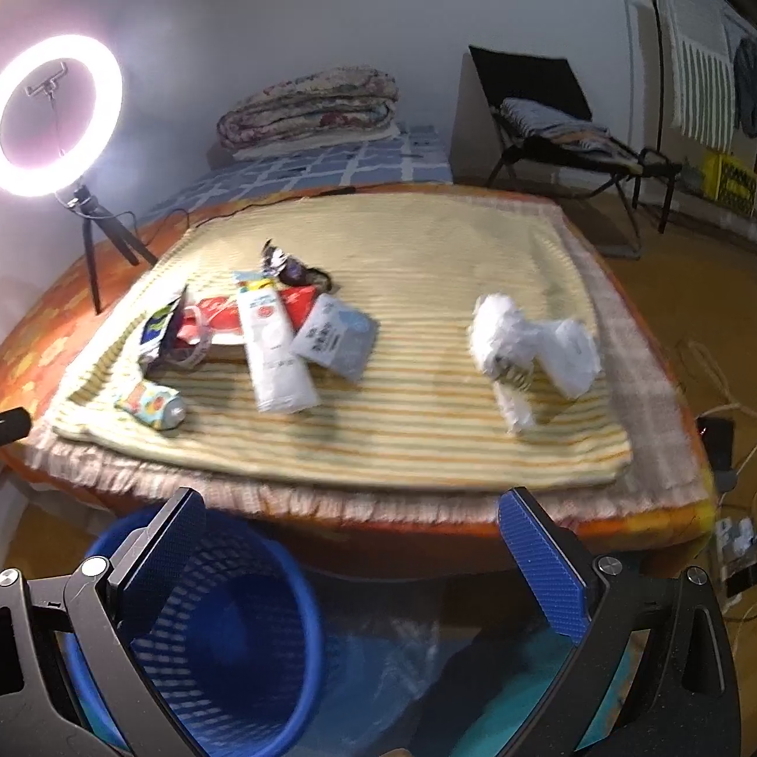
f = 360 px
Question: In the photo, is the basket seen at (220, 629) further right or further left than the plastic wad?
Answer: Left.

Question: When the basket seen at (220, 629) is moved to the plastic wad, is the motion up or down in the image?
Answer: Up.

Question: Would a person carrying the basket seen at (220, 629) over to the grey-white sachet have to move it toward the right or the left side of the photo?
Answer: Right.

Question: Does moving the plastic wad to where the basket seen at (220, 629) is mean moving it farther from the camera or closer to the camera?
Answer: Farther.

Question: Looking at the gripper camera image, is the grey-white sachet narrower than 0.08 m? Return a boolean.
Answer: True

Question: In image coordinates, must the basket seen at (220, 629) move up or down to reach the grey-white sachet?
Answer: Up.

